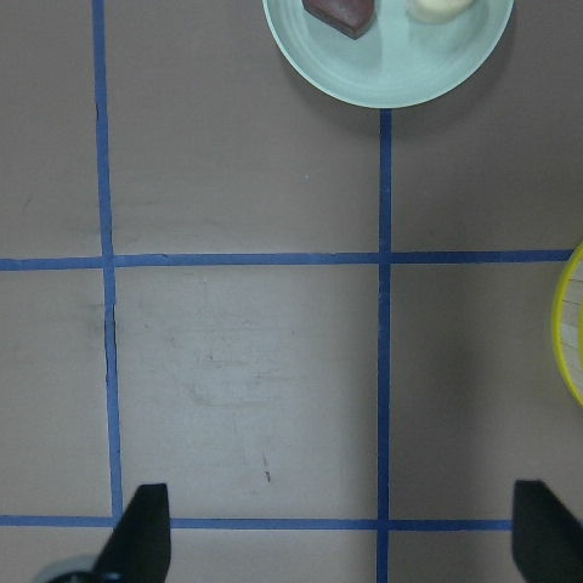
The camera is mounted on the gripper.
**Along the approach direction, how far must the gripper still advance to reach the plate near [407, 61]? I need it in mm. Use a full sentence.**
The axial distance from the jaws to the plate is 325 millimeters.

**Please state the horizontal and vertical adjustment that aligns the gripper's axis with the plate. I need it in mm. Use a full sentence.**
Getting the TCP in line with the plate takes 81 millimeters right and 216 millimeters up.

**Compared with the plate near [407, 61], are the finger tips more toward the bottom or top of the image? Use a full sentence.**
The finger tips are nearer the bottom of the image than the plate near [407, 61].

